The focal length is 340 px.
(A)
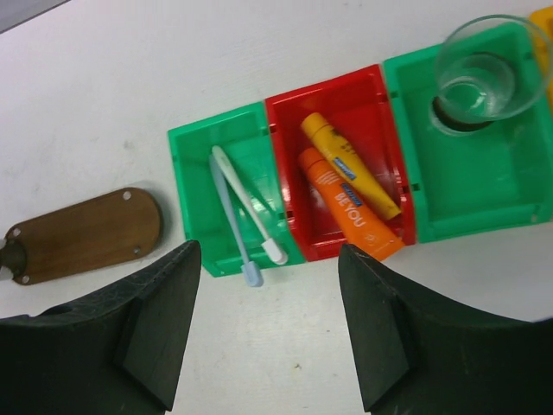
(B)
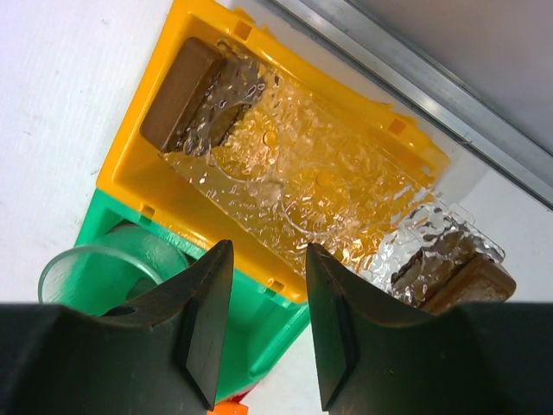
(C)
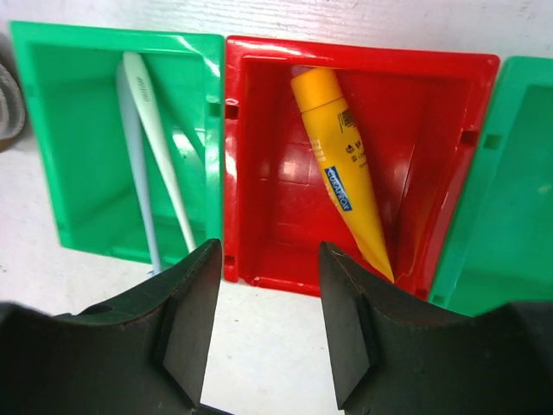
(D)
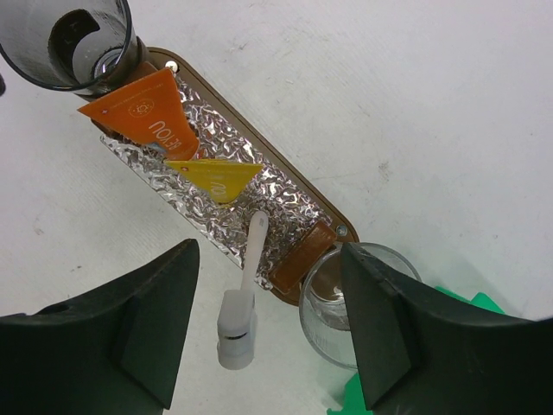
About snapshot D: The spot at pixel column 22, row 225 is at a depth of 340 millimetres.
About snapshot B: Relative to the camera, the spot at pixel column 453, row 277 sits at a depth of 155 millimetres.
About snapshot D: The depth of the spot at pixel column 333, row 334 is 248 millimetres.
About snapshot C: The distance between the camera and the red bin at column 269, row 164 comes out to 245 millimetres.
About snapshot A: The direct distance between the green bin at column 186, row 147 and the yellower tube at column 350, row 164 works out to 190 millimetres.
